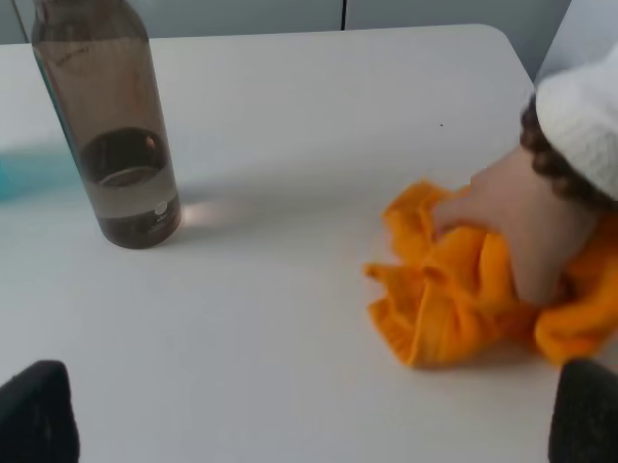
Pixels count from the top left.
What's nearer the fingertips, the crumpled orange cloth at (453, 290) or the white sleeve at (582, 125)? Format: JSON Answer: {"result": "white sleeve"}
